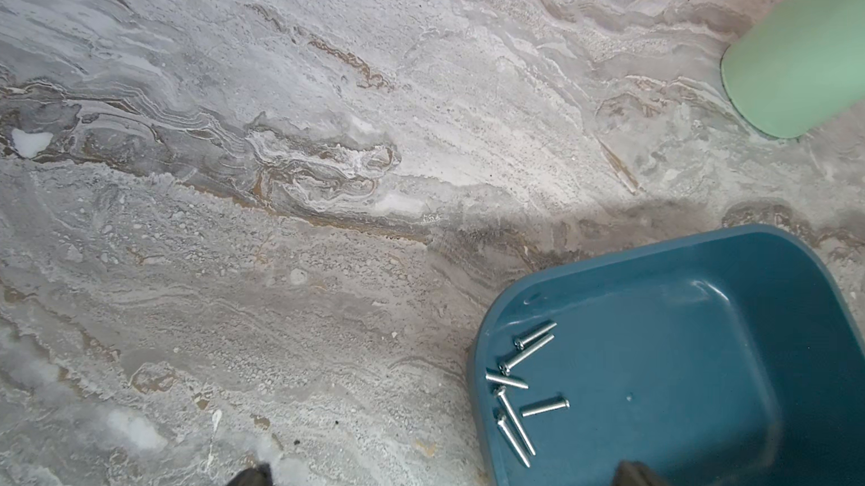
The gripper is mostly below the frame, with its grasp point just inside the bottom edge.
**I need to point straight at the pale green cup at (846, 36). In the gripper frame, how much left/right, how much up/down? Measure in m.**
right: 0.291 and up: 0.102

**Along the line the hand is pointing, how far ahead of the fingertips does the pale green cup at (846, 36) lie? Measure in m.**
0.249

